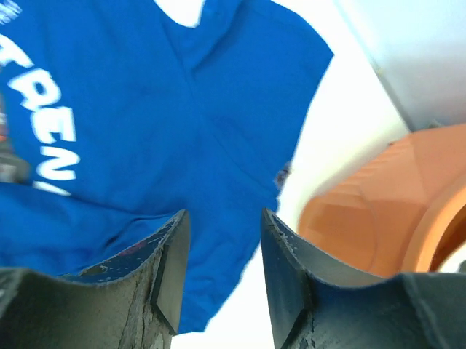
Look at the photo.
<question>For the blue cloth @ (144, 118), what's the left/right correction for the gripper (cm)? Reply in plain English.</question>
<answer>Taken left-right from the claw, the blue cloth @ (144, 118) is located 7.9 cm to the left.</answer>
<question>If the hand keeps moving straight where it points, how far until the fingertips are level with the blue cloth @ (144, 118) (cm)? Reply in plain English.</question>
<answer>The approach depth from the fingertips to the blue cloth @ (144, 118) is about 13.4 cm.</answer>
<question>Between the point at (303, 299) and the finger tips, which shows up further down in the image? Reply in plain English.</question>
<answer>The point at (303, 299) is further down in the image.</answer>
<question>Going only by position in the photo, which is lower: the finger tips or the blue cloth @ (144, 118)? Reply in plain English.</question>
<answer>The finger tips are lower in the photo.</answer>
